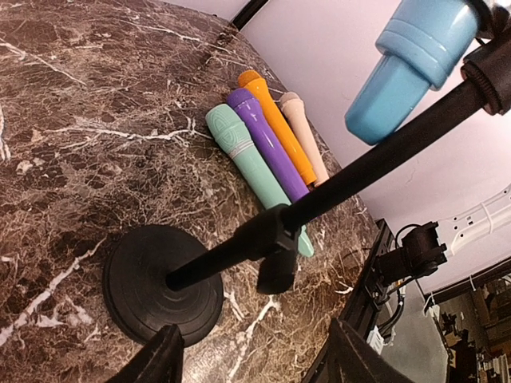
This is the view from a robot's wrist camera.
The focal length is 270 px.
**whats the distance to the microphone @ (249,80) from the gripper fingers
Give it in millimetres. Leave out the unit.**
444

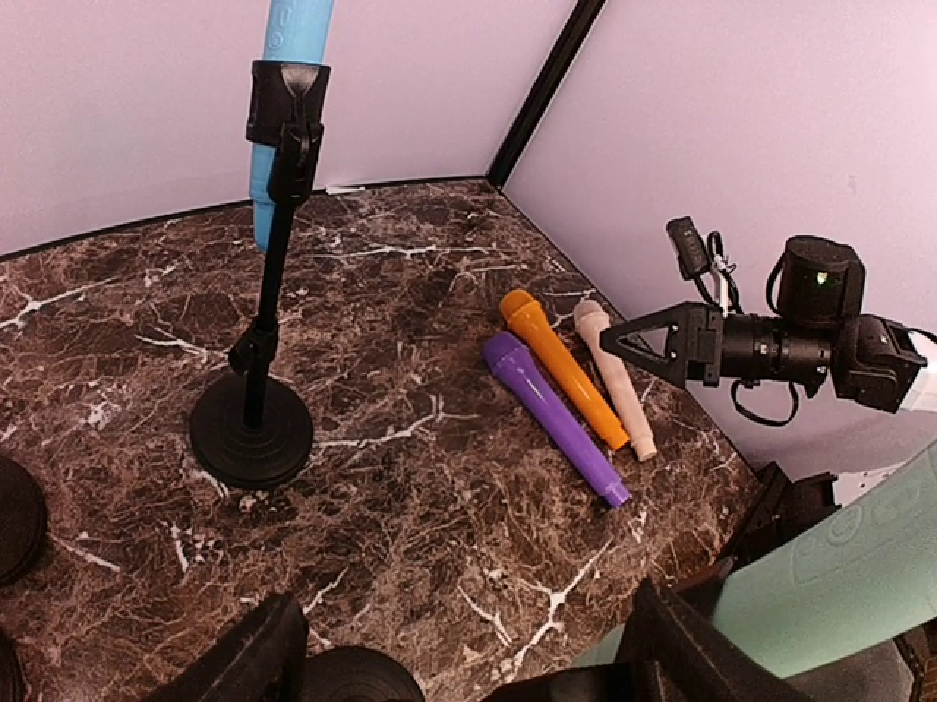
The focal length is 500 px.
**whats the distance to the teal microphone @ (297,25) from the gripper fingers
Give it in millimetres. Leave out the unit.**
261

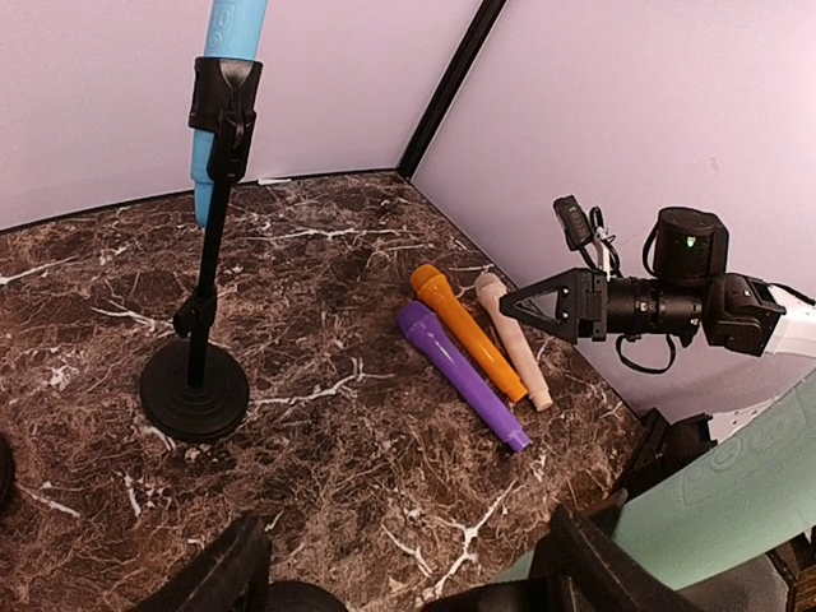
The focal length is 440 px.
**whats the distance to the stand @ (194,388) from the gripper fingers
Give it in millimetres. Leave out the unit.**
351

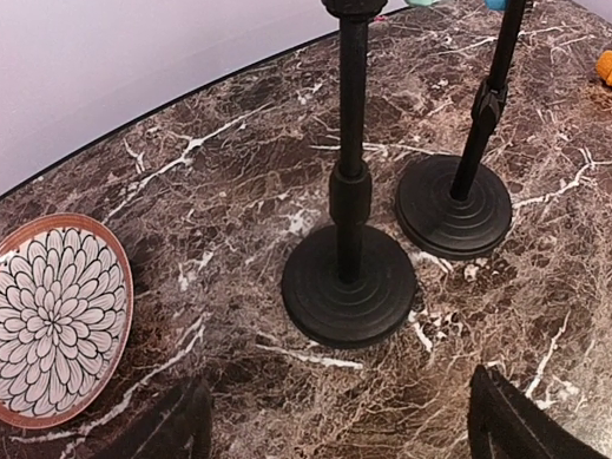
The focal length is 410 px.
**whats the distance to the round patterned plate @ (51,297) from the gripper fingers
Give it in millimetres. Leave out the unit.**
349

